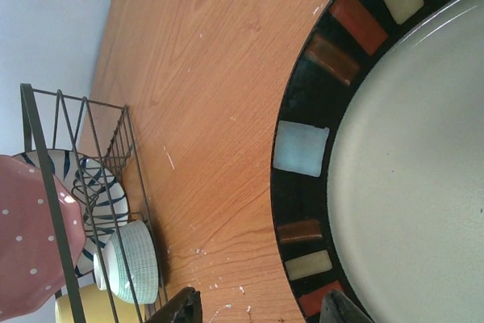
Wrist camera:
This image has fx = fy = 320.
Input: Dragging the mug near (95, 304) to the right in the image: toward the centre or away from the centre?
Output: toward the centre
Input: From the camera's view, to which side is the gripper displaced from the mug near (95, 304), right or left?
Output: right
